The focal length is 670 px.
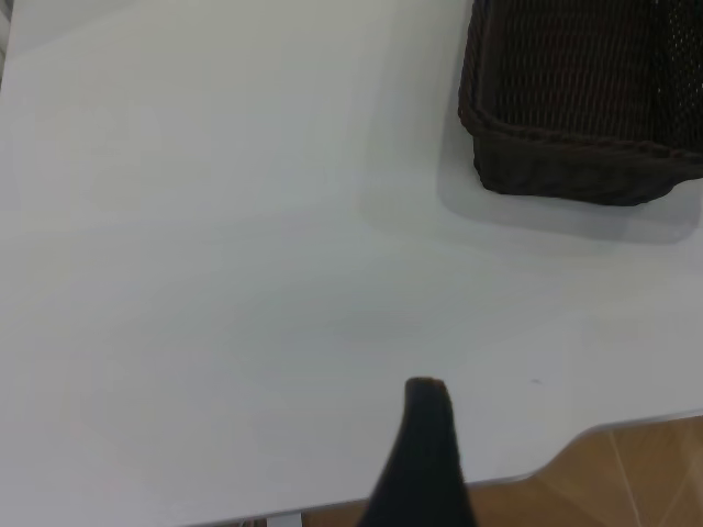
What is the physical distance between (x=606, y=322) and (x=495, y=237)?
0.103m

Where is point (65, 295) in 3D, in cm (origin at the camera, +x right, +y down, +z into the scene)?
(-22.7, 1.9, 52.5)

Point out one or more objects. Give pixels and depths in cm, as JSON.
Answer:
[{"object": "black basket", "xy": [582, 111], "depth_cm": 55.6}]

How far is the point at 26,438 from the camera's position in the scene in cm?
47.9

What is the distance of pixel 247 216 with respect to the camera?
0.547 metres

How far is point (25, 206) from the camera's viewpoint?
56.3 cm

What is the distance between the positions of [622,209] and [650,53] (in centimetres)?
14.6

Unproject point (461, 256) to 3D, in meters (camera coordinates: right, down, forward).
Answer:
(0.080, -0.012, 0.521)

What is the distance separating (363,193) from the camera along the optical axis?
55.0 cm

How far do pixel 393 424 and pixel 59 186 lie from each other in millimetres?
344

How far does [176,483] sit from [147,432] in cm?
4.3

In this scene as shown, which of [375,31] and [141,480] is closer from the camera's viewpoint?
[141,480]

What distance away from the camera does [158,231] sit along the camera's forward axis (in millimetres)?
545

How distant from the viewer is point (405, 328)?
49.8 centimetres

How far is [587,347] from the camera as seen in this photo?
484 mm

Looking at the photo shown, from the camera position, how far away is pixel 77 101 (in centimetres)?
60.9
